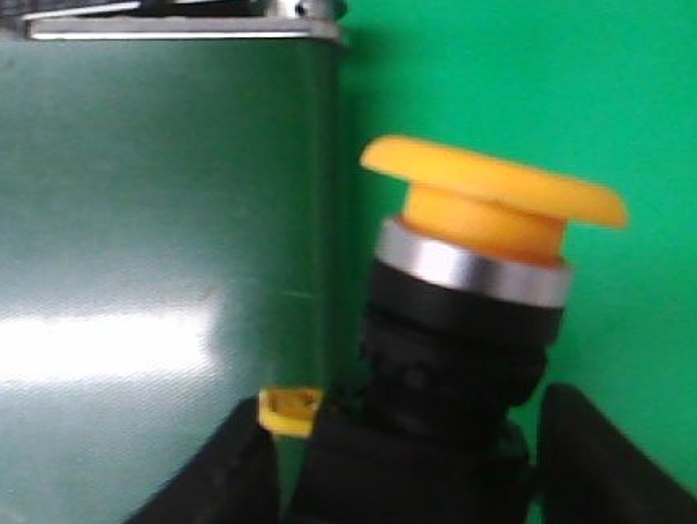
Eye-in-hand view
Comparing how far the spot at (20, 10) and the spot at (420, 510) are from the camera, the farther is the spot at (20, 10).
Comparing how far the spot at (219, 271) and the spot at (410, 143) are from the camera, the farther is the spot at (219, 271).
Comparing how far the spot at (660, 153) and the spot at (300, 197) are from the camera, the farther is the spot at (660, 153).
The image puts the spot at (218, 98) at a depth of 0.213 m.
Between the spot at (660, 153) and the spot at (300, 197), the distance is 0.149 m.
